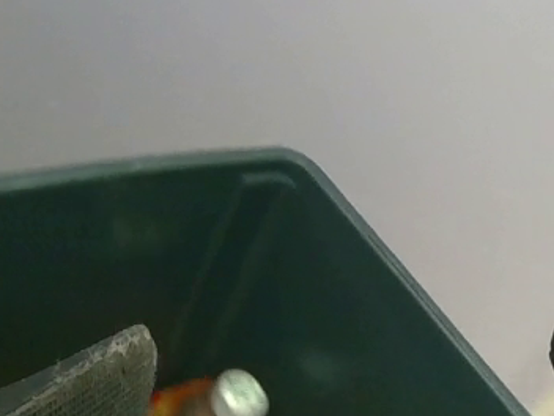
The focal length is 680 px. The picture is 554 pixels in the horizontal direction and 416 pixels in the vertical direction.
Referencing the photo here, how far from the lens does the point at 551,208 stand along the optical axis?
592 millimetres

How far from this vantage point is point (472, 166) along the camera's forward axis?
1.915 ft

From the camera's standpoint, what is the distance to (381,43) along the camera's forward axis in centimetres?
54.0

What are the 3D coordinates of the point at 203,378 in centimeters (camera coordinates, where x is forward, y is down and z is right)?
(53.1, 13.0, -5.3)

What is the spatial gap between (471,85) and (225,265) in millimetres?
248

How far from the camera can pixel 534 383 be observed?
0.718m

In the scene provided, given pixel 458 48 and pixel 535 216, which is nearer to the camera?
pixel 458 48

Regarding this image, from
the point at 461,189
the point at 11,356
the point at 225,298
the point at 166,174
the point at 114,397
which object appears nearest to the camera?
the point at 114,397

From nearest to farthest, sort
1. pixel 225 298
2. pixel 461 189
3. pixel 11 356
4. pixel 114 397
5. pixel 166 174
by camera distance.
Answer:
pixel 114 397 → pixel 166 174 → pixel 11 356 → pixel 225 298 → pixel 461 189

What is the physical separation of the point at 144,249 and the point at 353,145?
0.766ft

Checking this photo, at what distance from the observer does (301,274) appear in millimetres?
456

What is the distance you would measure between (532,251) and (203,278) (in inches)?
12.81

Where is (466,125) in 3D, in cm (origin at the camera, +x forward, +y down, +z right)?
(56.4, -7.1, 16.3)

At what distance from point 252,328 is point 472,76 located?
0.874 feet

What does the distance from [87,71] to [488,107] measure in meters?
0.340

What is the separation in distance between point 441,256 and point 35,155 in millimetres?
388

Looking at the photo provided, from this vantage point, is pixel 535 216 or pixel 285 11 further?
pixel 535 216

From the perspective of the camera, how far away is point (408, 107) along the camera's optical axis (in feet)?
1.861

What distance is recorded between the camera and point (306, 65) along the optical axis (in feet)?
1.852

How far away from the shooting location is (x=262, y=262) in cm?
48.2

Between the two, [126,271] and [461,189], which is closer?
[126,271]

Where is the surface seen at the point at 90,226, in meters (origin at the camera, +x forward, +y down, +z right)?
(0.397, 0.010, -0.100)

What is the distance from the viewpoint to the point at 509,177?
0.583 m
